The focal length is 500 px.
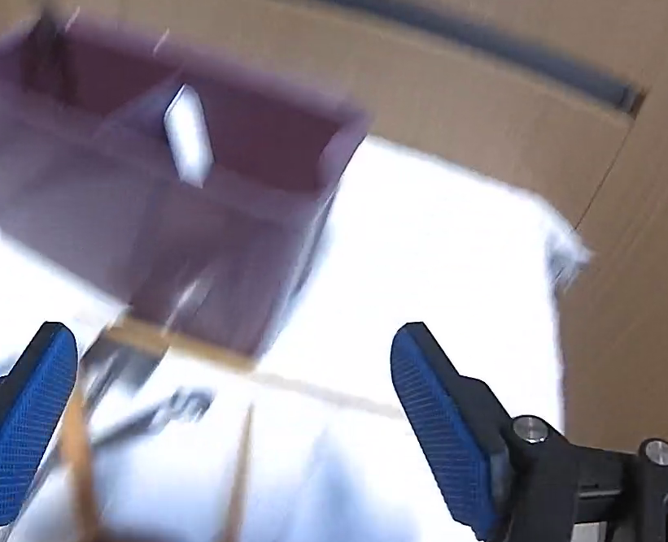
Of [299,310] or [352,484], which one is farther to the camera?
[299,310]

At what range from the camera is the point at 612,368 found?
0.529 meters

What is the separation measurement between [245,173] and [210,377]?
0.100 m

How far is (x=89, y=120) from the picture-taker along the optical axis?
24.7 centimetres

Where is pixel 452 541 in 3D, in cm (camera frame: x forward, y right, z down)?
(19.5, 5.7, 12.0)

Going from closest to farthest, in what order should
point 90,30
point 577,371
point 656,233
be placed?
point 90,30 → point 656,233 → point 577,371

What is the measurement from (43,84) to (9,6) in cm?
27.1

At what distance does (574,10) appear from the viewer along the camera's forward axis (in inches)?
11.71

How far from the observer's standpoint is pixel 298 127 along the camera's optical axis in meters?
0.219

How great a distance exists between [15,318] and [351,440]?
170 mm

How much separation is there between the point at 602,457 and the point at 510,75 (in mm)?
328

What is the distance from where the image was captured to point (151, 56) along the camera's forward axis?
0.217 meters

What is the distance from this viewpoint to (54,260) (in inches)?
8.98

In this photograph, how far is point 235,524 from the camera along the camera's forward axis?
7.07 inches

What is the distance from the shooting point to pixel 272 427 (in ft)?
0.702

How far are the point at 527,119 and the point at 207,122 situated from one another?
0.259 meters

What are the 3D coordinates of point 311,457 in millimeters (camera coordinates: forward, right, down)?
(208, -7, 82)

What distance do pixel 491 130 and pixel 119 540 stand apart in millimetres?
366

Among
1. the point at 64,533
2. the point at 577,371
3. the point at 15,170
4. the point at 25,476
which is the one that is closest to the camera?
the point at 25,476

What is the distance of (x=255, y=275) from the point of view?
186 millimetres

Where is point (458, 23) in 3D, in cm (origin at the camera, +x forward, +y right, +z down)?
(32.8, 9.9, -17.5)

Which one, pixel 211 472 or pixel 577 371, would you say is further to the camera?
pixel 577 371

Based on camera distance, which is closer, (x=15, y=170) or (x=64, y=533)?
(x=64, y=533)
